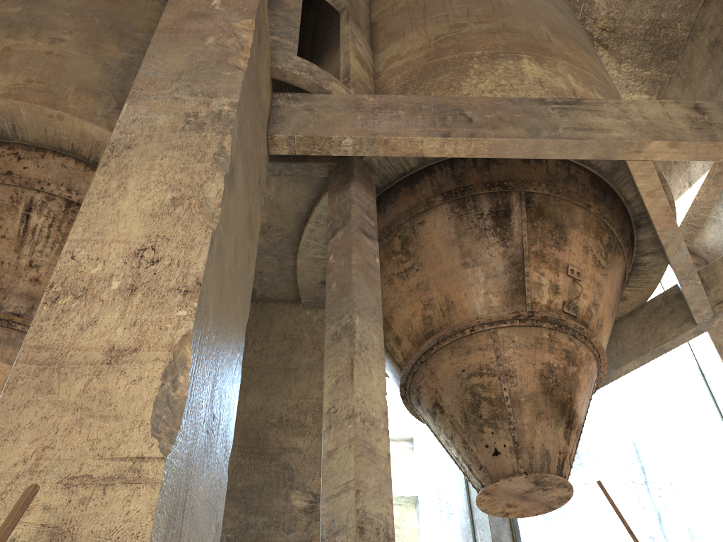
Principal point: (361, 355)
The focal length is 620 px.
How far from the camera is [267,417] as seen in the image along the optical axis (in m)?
6.34

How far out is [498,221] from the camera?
558cm

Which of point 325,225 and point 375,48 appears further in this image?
point 375,48

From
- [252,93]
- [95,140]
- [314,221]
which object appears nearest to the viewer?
[252,93]

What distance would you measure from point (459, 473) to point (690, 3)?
32.0m

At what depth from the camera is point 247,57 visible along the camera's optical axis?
12.7 feet

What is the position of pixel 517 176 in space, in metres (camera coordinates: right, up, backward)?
(1.43, 1.64, -5.67)

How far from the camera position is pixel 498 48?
6.09m

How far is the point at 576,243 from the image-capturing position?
5.68 metres

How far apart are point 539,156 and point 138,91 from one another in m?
3.11

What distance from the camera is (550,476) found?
5.03 meters

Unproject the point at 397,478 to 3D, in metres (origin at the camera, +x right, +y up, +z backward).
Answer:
(2.66, -9.27, -46.35)

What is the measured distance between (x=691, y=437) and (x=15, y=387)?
5295cm

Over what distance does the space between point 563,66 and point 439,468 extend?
136 feet

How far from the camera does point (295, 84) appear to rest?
5.21 meters

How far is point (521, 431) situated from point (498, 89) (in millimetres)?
3065

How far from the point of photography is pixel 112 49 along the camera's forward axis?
6207 mm

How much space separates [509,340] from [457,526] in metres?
41.3

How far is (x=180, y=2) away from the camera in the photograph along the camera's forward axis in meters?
4.29

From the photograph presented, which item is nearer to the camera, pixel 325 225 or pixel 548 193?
pixel 548 193

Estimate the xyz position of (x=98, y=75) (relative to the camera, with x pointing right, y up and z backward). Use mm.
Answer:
(-2486, 2638, -5865)

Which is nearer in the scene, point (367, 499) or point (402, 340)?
point (367, 499)

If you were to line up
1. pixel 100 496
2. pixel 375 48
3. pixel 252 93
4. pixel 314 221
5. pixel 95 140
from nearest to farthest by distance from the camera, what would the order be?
pixel 100 496 → pixel 252 93 → pixel 95 140 → pixel 314 221 → pixel 375 48
